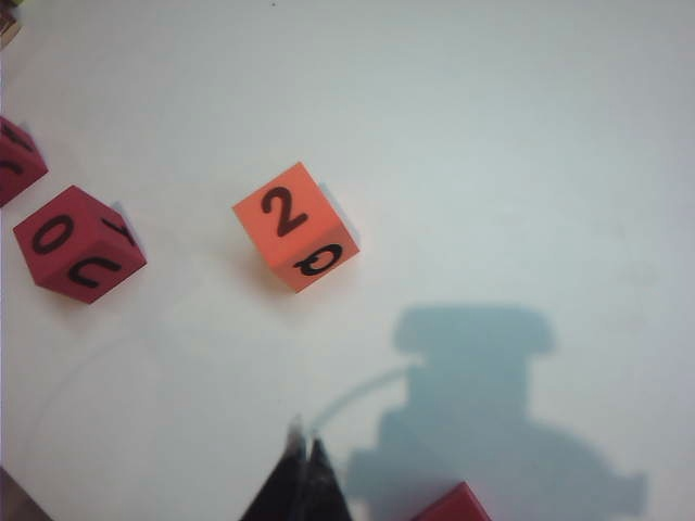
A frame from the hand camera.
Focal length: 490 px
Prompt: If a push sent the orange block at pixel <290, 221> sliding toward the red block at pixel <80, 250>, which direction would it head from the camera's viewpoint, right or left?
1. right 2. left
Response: 2. left

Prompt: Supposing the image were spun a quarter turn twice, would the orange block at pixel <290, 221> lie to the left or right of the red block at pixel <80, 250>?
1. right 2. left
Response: 2. left

